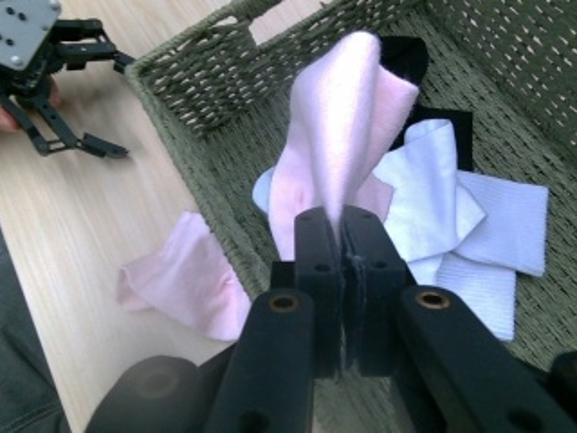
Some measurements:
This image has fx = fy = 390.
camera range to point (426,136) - 27.1 centimeters
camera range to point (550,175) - 29.7 centimeters
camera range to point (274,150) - 34.7 centimeters
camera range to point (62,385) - 33.3 centimeters
